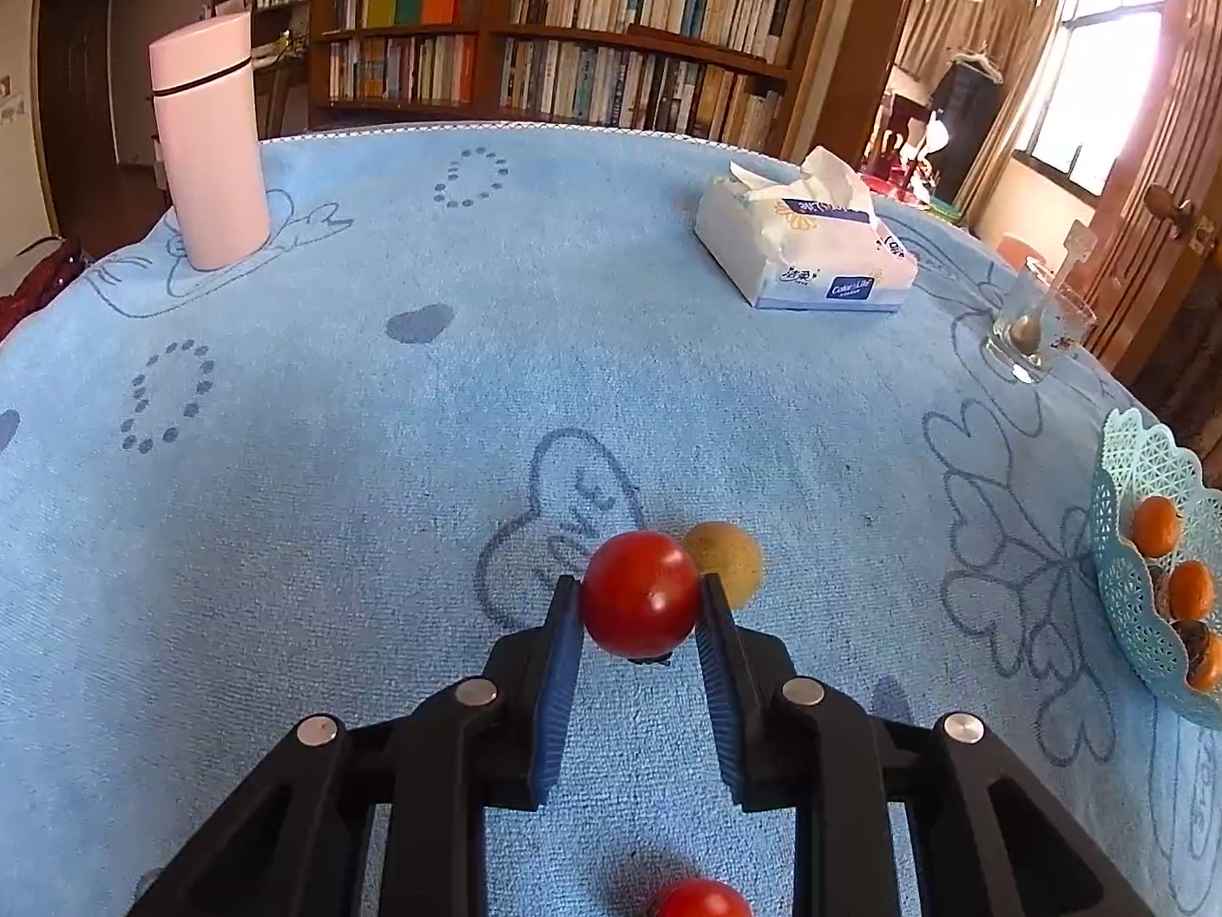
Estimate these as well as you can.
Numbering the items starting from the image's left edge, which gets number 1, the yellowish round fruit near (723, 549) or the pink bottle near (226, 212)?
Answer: the pink bottle
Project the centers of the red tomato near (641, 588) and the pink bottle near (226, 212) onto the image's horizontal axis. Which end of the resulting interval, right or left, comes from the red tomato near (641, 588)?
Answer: right
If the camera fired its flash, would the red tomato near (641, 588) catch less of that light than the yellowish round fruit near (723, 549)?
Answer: no
